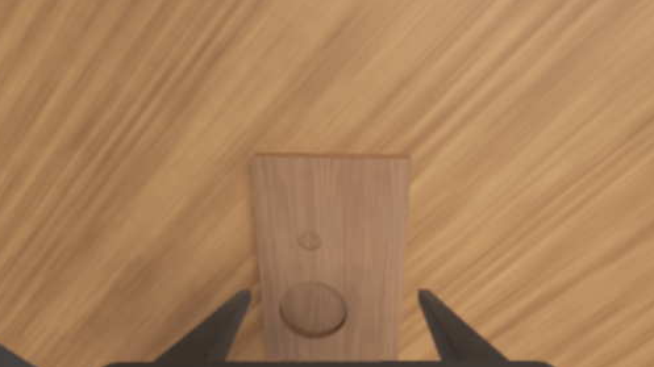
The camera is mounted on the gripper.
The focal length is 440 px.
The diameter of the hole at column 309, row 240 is 1.3 centimeters.
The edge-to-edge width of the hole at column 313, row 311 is 4.1 centimeters.
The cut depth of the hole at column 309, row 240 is 0.3 centimeters.
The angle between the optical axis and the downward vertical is 18 deg.
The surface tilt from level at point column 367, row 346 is 0 deg.
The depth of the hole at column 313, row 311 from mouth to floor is 0.7 centimeters.
